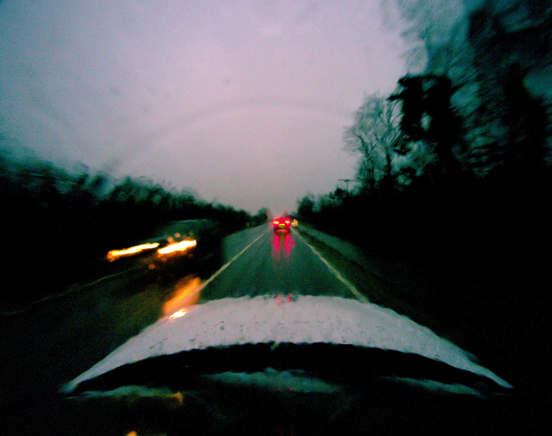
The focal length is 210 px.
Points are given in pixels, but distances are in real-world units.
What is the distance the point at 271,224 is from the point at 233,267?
48.4 ft

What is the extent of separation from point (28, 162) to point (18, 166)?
2446 mm

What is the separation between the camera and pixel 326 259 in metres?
7.40

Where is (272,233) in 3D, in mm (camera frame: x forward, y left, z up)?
(21476, 810, -1693)

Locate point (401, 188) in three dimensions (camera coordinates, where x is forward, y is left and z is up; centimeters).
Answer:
(3172, -1865, 424)

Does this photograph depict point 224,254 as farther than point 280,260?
Yes

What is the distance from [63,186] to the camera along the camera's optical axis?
63.9 feet

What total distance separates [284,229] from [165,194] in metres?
20.6

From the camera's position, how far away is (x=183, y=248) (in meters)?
7.27

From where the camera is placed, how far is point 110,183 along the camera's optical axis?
24.2 meters

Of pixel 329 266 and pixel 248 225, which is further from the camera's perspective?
pixel 248 225

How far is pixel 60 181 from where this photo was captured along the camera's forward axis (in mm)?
19079

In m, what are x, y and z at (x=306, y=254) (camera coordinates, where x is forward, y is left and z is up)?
(8.56, -1.12, -1.55)

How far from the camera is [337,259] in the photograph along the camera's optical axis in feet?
25.8

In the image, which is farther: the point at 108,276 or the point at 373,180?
the point at 373,180

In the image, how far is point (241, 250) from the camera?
30.9 feet

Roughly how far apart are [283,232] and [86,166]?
20.3m

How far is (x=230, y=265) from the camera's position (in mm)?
7187

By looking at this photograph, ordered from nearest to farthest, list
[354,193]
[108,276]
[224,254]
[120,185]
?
[108,276] → [224,254] → [120,185] → [354,193]

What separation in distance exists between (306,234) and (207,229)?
40.0 feet

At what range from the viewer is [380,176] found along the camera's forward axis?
102 ft

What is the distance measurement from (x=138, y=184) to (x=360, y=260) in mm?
31346

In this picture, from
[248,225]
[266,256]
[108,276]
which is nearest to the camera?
[108,276]
